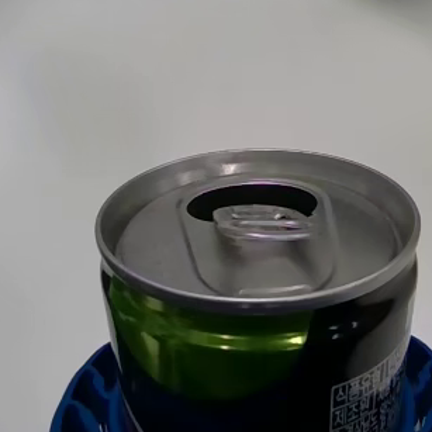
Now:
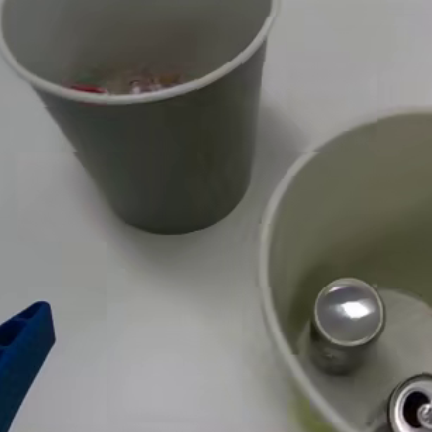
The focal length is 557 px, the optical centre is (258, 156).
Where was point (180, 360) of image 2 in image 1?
[413, 89]
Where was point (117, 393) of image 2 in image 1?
[337, 108]
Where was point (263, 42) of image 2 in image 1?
out of view
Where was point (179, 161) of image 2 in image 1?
out of view
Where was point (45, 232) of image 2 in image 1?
out of view
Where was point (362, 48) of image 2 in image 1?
out of view
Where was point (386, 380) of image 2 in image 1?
out of view
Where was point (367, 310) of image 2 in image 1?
out of view
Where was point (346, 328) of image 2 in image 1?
out of view
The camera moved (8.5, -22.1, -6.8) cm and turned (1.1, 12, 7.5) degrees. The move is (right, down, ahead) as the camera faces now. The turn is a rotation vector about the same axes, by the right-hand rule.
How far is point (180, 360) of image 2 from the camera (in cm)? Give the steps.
Same point in image 1: (413, 89)
Lens distortion: small
Without the rotation = (413, 89) rotated by (-1.1, -12, -7.5) degrees = (284, 90)
Parallax in y = 90 - 360 = -270 px
Pixels from centre = 90 - 156 = -66 px
Depth = (focal length × move down - pixels from centre × move ahead) / parallax = (557 × (-22.1) - (-66) × (-6.8)) / (-270) = (-12309.7 - 448.8) / (-270) = -12758.5 / (-270) = 47.3 cm
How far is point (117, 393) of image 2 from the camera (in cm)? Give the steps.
Same point in image 1: (337, 108)
Lens distortion: small
Without the rotation = (337, 108) rotated by (-1.1, -12, -7.5) degrees = (214, 117)
Parallax in y = 117 - 393 = -276 px
Pixels from centre = 117 - 156 = -39 px
Depth = (focal length × move down - pixels from centre × move ahead) / parallax = (557 × (-22.1) - (-39) × (-6.8)) / (-276) = (-12309.7 - 265.2) / (-276) = -12574.9 / (-276) = 45.6 cm
